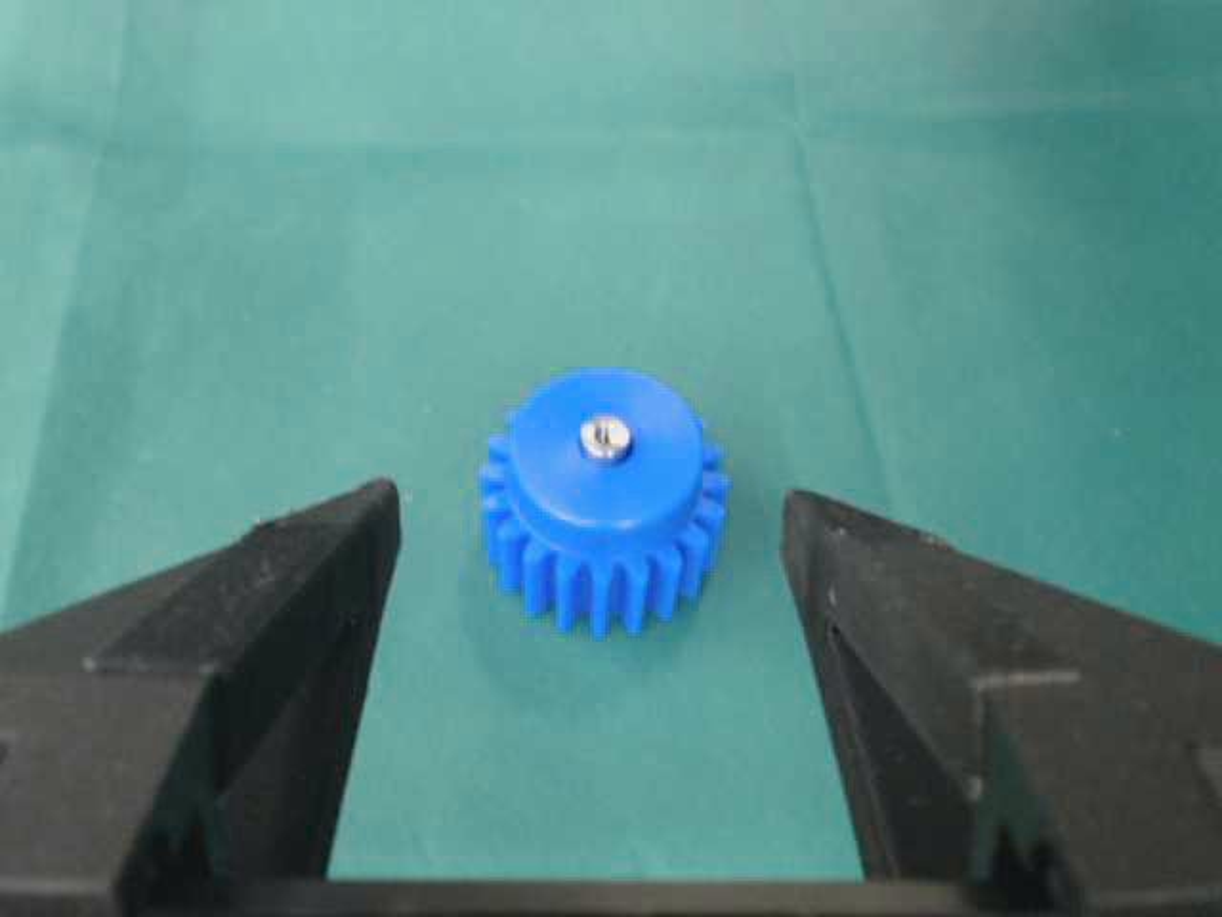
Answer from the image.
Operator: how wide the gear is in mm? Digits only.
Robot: 63
